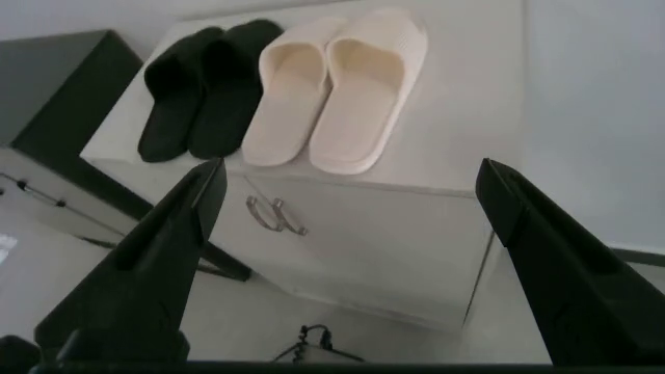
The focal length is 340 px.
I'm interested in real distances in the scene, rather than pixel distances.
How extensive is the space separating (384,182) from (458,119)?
10.4 centimetres

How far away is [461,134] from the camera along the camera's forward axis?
1.142 feet

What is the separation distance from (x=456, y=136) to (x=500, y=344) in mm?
700

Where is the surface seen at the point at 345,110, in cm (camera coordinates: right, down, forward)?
(1.6, -8.6, 38.8)

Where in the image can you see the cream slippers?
(338, 88)

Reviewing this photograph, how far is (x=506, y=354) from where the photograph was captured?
0.807 metres

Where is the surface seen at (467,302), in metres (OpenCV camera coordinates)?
(0.240, 0.207, 0.597)

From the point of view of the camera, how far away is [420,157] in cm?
34.8

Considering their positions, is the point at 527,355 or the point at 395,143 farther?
the point at 527,355

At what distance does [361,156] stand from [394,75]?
0.381ft

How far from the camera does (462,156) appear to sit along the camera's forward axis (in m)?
0.335

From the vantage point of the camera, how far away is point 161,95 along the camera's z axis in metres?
0.519

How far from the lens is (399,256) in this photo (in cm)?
49.5

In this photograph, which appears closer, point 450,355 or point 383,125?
point 383,125

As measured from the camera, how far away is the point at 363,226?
448mm

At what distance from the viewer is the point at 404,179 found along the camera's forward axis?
34.0cm

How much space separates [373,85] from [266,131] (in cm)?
13.6
